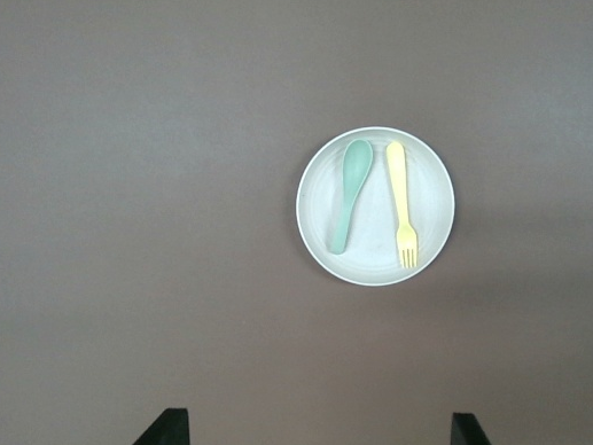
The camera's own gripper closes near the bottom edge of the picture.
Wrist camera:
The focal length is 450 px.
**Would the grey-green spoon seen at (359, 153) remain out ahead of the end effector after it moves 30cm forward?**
yep

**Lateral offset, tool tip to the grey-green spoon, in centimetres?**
right by 2.3cm

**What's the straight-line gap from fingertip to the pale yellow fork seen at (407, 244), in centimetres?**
43.8cm

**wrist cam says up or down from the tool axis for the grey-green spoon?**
up

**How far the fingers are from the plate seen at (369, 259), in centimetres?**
43.6cm

